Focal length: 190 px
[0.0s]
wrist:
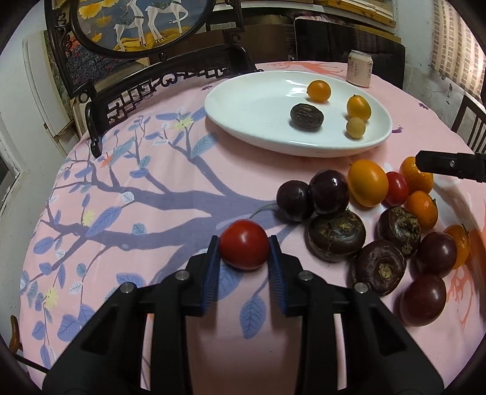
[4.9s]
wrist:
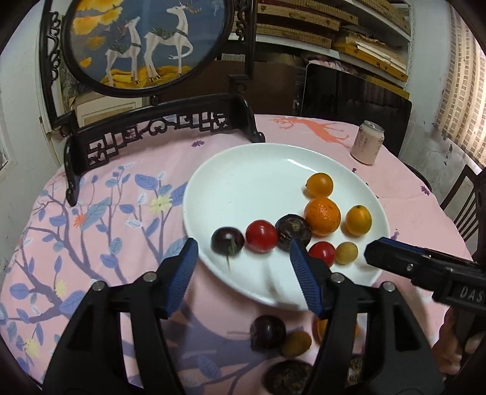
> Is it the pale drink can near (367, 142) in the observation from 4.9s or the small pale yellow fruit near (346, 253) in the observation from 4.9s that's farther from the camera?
The pale drink can.
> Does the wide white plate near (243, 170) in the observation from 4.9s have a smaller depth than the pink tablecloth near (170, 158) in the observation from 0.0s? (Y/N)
N.
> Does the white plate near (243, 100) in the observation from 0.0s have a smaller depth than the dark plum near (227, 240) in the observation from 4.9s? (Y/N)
N.
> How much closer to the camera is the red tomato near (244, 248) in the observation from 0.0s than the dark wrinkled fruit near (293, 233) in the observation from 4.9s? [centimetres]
7.4 centimeters.
